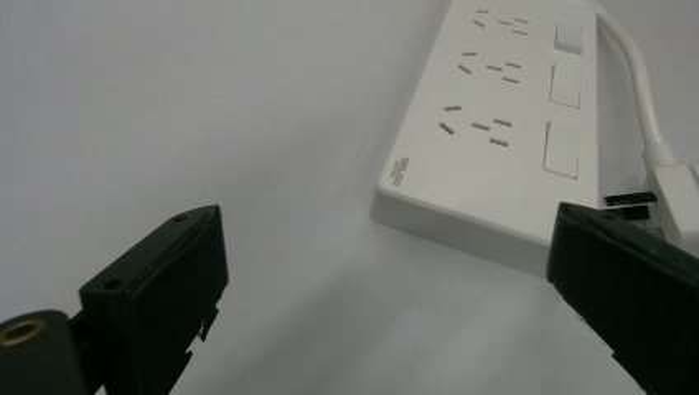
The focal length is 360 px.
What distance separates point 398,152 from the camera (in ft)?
0.500

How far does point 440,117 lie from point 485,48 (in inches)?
2.39

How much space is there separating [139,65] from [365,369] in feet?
0.705

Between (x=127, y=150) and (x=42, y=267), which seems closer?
(x=42, y=267)

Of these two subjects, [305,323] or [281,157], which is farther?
[281,157]

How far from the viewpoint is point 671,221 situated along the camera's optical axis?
5.48 inches

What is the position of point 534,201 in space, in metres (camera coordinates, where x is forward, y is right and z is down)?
(0.141, 0.073, 0.001)

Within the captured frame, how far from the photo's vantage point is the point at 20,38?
227mm

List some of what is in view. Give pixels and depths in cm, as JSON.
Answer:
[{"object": "strip", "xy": [503, 124], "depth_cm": 16.4}, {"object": "plug", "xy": [676, 193], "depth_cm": 14.2}]

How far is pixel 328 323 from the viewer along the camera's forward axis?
137mm

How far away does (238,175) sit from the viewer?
0.571 ft

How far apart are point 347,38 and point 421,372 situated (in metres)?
0.200

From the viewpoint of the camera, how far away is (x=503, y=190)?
14.4 centimetres

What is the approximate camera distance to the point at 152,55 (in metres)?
0.221

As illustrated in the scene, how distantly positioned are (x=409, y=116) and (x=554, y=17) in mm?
126

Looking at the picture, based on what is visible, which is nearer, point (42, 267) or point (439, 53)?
point (42, 267)

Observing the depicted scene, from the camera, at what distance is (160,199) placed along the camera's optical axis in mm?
165

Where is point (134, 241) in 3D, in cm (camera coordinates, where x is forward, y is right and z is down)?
(15.4, -9.3, 1.9)
